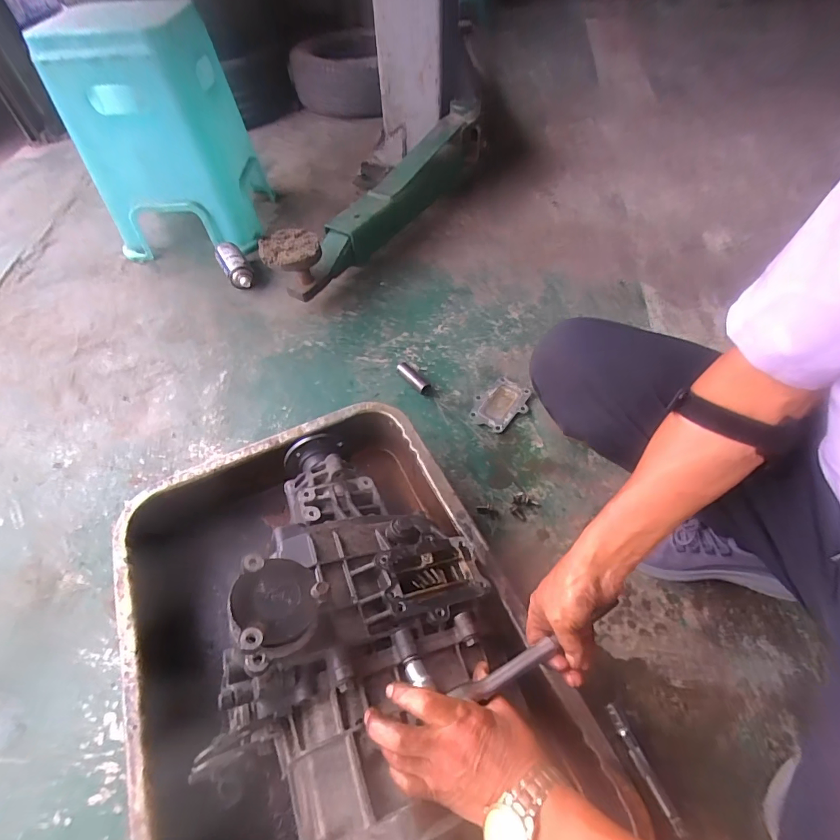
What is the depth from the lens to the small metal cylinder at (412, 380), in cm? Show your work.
Opposite edges: (398, 363), (431, 394)
True size across the line of sight ~ 9.1 cm
Size in pixels = sqrt((431 - 398)**2 + (394 - 363)**2) = 45 px
Focal length ~ 430 px
Depth = focal length * true size / size in pixels = 430 * 9.1 / 45 = 87.0 cm
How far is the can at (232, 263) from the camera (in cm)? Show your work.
Opposite edges: (220, 243), (250, 288)
True size across the line of sight ~ 13.4 cm
Size in pixels = sqrt((250 - 220)**2 + (288 - 243)**2) = 54 px
Depth = focal length * true size / size in pixels = 430 * 13.4 / 54 = 106.7 cm
